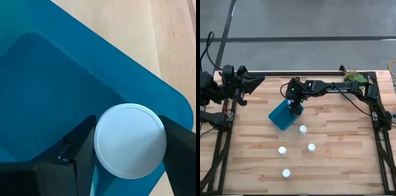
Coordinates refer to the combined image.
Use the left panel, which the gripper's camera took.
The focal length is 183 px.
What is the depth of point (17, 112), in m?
0.17
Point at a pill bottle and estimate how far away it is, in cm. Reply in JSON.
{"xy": [130, 141], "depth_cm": 8.6}
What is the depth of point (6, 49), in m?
0.19
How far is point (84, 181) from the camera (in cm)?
7.5
